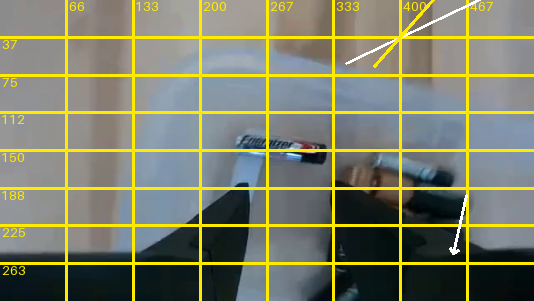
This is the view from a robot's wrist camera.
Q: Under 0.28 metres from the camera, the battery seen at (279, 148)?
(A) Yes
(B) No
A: A
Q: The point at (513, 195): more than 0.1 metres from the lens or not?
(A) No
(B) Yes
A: B
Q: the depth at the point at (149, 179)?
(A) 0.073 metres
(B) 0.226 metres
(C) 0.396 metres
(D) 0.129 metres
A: D
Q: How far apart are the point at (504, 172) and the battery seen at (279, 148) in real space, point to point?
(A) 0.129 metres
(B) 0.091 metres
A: A
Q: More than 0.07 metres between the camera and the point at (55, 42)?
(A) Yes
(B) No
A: A
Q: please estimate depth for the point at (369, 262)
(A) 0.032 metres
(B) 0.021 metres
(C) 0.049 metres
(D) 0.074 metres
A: D
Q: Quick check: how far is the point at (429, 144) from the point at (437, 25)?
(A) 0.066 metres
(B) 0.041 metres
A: A
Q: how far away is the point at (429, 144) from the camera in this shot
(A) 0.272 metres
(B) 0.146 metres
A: B
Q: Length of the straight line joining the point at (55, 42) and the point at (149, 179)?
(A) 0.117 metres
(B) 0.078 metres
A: B
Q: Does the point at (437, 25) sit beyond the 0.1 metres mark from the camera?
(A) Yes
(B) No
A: A
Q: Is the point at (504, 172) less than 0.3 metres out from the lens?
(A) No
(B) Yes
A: B
